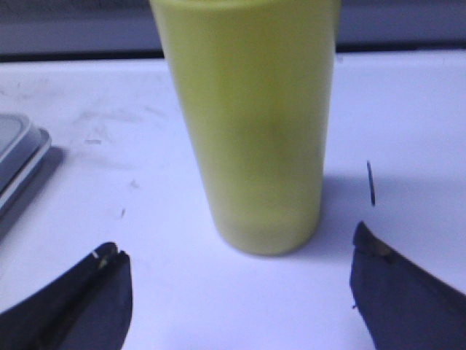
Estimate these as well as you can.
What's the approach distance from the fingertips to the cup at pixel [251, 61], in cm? 2.0
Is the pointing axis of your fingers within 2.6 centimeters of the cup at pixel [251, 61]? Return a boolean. false
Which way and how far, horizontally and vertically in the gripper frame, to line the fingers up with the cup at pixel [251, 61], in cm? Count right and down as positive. (0.3, -6.2)
